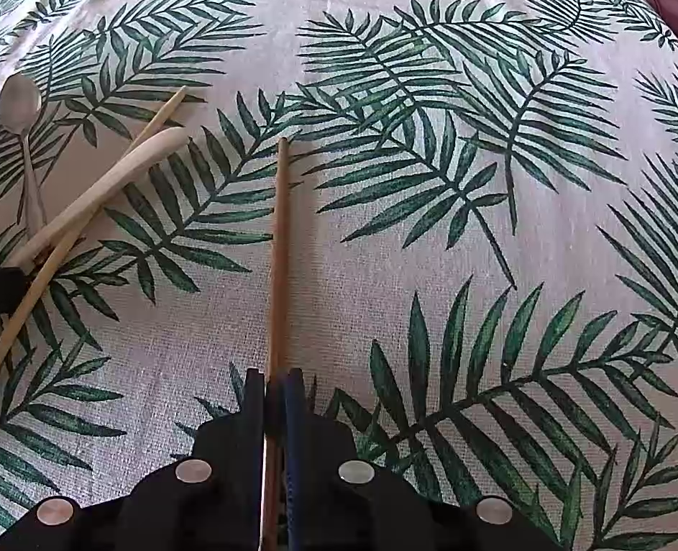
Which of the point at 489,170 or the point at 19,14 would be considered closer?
the point at 489,170

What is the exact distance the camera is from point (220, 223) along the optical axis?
6.09 inches

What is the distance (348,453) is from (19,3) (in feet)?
1.588

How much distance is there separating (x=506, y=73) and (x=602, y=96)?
0.059 metres

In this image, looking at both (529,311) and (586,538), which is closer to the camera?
(586,538)

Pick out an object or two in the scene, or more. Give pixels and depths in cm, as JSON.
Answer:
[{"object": "brown chopstick", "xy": [277, 252], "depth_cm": 14.7}, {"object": "fork", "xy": [126, 175], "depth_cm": 15.6}]

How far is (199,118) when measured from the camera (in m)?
0.182

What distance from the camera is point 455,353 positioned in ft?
0.434

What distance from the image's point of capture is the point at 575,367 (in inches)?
5.10

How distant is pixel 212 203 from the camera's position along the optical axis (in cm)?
15.9

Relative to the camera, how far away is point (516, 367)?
0.427 feet

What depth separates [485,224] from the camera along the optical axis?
0.155 meters

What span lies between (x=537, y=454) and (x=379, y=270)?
0.079m

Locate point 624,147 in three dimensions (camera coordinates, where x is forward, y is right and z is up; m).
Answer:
(0.179, 0.143, 0.061)

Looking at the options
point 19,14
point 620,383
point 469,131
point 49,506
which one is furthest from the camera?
point 19,14

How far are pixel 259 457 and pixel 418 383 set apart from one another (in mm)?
60

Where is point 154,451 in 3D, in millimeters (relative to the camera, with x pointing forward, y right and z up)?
(116, -53, -53)

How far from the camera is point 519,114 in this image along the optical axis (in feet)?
0.607
